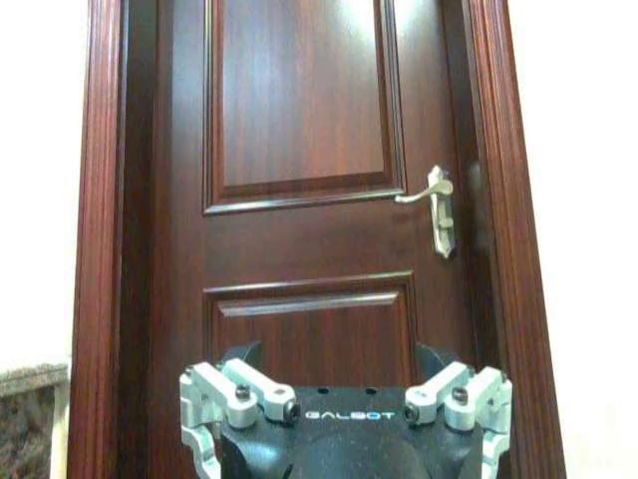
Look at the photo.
Query: Depth estimate for the spot at pixel x=569, y=35, please. I need it in cm. Reply in plain English.
Result: Seen from the camera, the spot at pixel x=569, y=35 lies at a depth of 63.1 centimetres.
Query: Measure the spot at pixel x=34, y=240 to the spot at pixel x=127, y=269, straight line. I need it in cm. Reply in plain English.
Result: The segment joining the spot at pixel x=34, y=240 and the spot at pixel x=127, y=269 has a length of 21.1 centimetres.
Query: What distance separates the spot at pixel x=557, y=165 from the camera? I need it in cm. Reply in plain English.
Result: In this image, the depth of the spot at pixel x=557, y=165 is roughly 60.3 centimetres.
Query: Which is farther from the spot the photo was taken from, the spot at pixel x=127, y=269 or the spot at pixel x=317, y=106? Reply in plain English.
Result: Of the two, the spot at pixel x=127, y=269 and the spot at pixel x=317, y=106, the farther is the spot at pixel x=317, y=106.
Query: does the camera sit more than 30 centimetres from the spot at pixel x=621, y=249
(yes/no)
Result: Yes
Query: How far into the scene is the spot at pixel x=34, y=240, counting from the camera? I need it in cm. Reply in plain English.
Result: Along the camera's viewing axis, the spot at pixel x=34, y=240 is 66.1 centimetres out.
